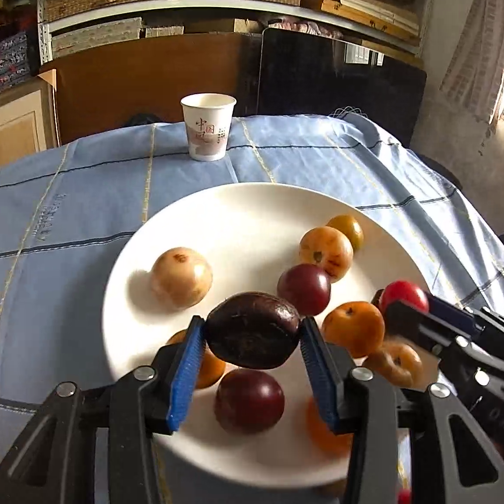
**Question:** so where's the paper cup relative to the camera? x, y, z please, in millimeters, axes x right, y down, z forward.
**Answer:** (-56, -168, 316)

